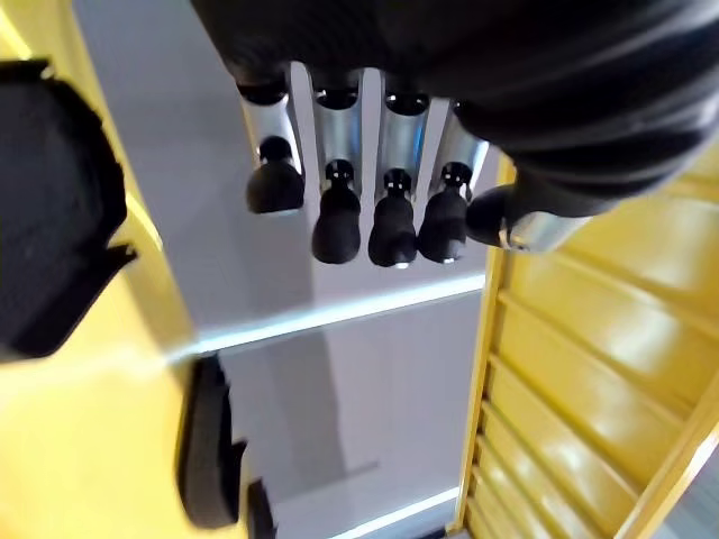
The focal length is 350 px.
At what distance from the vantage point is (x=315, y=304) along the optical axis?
106.3 centimetres

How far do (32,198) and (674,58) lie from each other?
11.57 inches

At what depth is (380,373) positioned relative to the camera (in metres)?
1.263

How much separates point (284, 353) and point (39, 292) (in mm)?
925

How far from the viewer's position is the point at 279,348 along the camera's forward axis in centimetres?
109.5

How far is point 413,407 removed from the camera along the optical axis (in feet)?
4.533

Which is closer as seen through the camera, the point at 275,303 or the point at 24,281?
the point at 24,281

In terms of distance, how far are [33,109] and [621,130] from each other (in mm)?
316

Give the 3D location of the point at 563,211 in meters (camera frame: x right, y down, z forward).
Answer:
(0.034, -0.014, 0.061)

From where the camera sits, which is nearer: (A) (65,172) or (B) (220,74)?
(A) (65,172)

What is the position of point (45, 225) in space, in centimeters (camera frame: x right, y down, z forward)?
(-20.1, -4.1, 21.9)

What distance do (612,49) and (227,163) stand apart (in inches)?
36.72

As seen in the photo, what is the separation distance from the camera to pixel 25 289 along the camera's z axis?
7.71 inches

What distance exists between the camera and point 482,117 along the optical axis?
5.1 centimetres

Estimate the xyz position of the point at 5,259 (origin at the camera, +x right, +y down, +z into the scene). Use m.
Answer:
(-0.193, -0.016, 0.185)

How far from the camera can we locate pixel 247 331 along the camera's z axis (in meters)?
1.047

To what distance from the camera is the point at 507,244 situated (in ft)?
0.272

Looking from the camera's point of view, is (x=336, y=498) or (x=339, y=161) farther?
(x=336, y=498)

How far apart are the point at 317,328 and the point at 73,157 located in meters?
0.879

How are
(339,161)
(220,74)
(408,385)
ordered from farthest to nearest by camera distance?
(408,385)
(220,74)
(339,161)

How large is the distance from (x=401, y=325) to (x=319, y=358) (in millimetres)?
298

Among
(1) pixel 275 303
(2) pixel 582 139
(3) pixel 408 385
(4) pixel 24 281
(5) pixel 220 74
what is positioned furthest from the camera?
(3) pixel 408 385

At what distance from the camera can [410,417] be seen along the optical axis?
1.401 m
